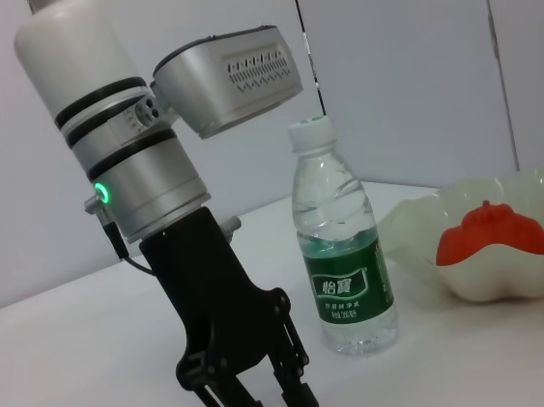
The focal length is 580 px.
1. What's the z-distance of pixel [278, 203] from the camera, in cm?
99.1cm from the camera.
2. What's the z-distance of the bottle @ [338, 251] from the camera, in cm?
41.7cm from the camera.
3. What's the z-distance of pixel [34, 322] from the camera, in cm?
73.1cm from the camera.
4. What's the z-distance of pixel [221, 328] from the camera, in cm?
32.0cm from the camera.
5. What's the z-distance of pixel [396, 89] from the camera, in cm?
81.3cm from the camera.
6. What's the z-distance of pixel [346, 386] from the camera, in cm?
40.6cm from the camera.
